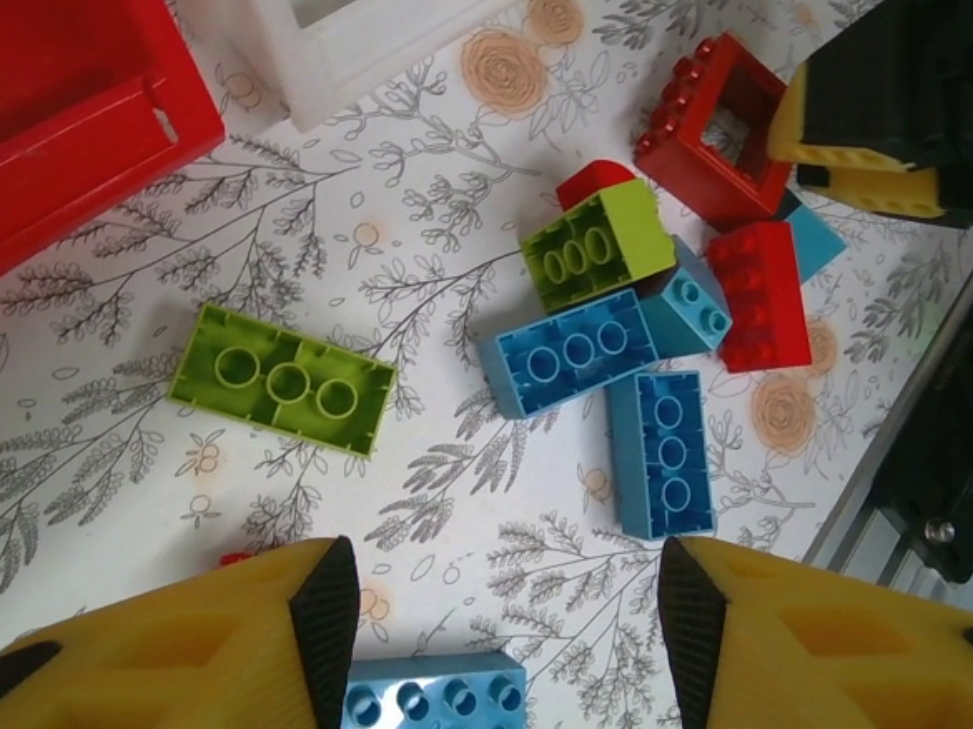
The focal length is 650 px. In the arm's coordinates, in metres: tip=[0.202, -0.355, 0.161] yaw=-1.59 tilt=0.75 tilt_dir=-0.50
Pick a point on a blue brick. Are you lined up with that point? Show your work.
Blue brick: pixel (433, 699)
Going straight down, the gripper lands at: (343, 508)
Error right in the picture ≈ 0.027 m
Error up in the picture ≈ -0.059 m
Picture right, in the arm's axes = (cos(yaw), sin(yaw)) = (cos(-1.59), sin(-1.59)) = (-0.019, -1.000)
Picture up, in the arm's axes = (-sin(yaw), cos(yaw)) = (1.000, -0.019)
Move = error right × picture right + error up × picture up = 0.027 × (-0.019, -1.000) + (-0.059) × (1.000, -0.019) = (-0.060, -0.026) m
New position = tip + move = (0.202, -0.355) + (-0.060, -0.026) = (0.142, -0.381) m
Distance to move = √((-0.060)² + (-0.026)²) = 0.065 m
Lined up (within 0.02 m)? 0.065 ≥ 0.02, so no
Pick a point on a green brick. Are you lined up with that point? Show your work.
Green brick: pixel (283, 380)
Going straight down, the gripper lands at: (343, 508)
Error right in the picture ≈ -0.023 m
Error up in the picture ≈ 0.042 m
Picture right, in the arm's axes = (cos(yaw), sin(yaw)) = (cos(-1.59), sin(-1.59)) = (-0.019, -1.000)
Picture up, in the arm's axes = (-sin(yaw), cos(yaw)) = (1.000, -0.019)
Move = error right × picture right + error up × picture up = -0.023 × (-0.019, -1.000) + 0.042 × (1.000, -0.019) = (0.042, 0.022) m
New position = tip + move = (0.202, -0.355) + (0.042, 0.022) = (0.244, -0.333) m
Distance to move = √(0.042² + 0.022²) = 0.047 m
Lined up (within 0.02 m)? 0.047 ≥ 0.02, so no
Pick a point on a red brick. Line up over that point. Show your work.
Red brick: pixel (760, 297)
Going straight down, the gripper lands at: (343, 508)
Error right in the picture ≈ 0.169 m
Error up in the picture ≈ 0.083 m
Picture right, in the arm's axes = (cos(yaw), sin(yaw)) = (cos(-1.59), sin(-1.59)) = (-0.019, -1.000)
Picture up, in the arm's axes = (-sin(yaw), cos(yaw)) = (1.000, -0.019)
Move = error right × picture right + error up × picture up = 0.169 × (-0.019, -1.000) + 0.083 × (1.000, -0.019) = (0.080, -0.171) m
New position = tip + move = (0.202, -0.355) + (0.080, -0.171) = (0.282, -0.526) m
Distance to move = √(0.080² + (-0.171)²) = 0.189 m
Already lined up (within 0.02 m)? 0.189 ≥ 0.02, so no
